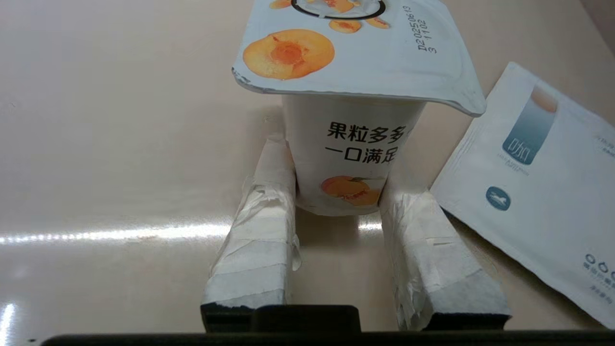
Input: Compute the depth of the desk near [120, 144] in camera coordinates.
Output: ~0.138 m
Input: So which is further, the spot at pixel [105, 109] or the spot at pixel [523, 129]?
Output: The spot at pixel [523, 129]
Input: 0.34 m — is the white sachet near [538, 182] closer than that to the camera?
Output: Yes
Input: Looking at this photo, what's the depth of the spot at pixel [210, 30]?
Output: ~0.177 m
